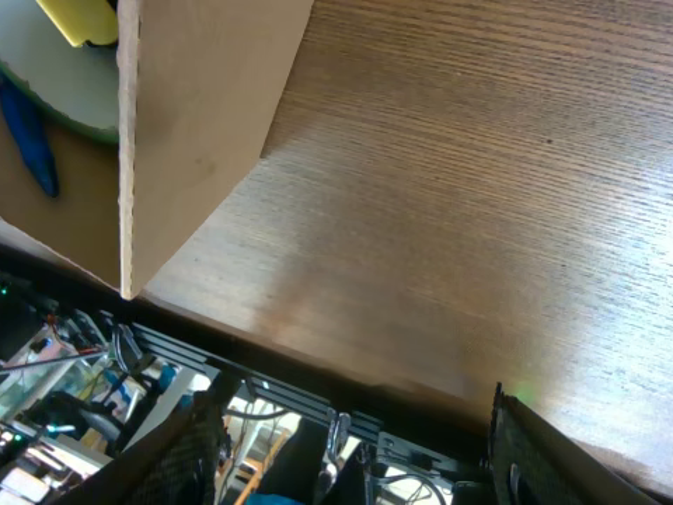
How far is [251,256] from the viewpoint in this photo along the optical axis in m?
0.310

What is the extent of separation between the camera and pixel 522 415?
0.079 meters

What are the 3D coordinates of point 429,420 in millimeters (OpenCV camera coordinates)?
(76, 137, 367)

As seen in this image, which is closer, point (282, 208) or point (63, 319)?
point (282, 208)

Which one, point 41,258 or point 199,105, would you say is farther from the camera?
point 41,258

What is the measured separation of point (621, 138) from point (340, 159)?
0.389ft

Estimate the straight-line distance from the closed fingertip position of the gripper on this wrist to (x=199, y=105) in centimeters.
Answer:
10.1

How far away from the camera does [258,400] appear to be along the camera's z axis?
1.432 feet

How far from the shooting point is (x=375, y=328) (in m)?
0.311

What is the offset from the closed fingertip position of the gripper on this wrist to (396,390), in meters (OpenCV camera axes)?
(0.044, 0.075, 0.265)

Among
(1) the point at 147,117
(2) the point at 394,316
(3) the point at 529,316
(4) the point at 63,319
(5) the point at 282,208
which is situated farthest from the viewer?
(4) the point at 63,319

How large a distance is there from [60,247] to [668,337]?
0.901 ft

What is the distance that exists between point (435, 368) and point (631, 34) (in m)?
0.233

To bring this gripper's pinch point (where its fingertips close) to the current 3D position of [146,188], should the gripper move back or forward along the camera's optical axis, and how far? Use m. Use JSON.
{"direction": "forward", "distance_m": 0.042}

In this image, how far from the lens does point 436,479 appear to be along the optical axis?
0.392 meters

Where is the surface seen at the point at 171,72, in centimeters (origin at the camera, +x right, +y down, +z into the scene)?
(-4.1, -4.5, 11.4)

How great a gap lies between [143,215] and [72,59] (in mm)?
106

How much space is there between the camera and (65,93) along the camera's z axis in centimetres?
20.2

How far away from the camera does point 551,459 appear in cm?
6.5

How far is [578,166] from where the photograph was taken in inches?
6.79

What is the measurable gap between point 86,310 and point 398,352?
12.23 inches

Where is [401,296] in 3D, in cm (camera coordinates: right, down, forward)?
(4.0, 2.7, 27.4)

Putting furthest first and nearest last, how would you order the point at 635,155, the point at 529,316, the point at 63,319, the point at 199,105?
the point at 63,319 > the point at 529,316 > the point at 635,155 > the point at 199,105

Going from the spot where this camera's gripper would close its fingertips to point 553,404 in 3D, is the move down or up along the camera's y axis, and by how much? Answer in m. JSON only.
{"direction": "down", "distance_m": 0.064}

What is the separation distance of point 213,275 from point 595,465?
1.035ft

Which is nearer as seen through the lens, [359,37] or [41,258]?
[359,37]

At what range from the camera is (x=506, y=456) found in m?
0.082
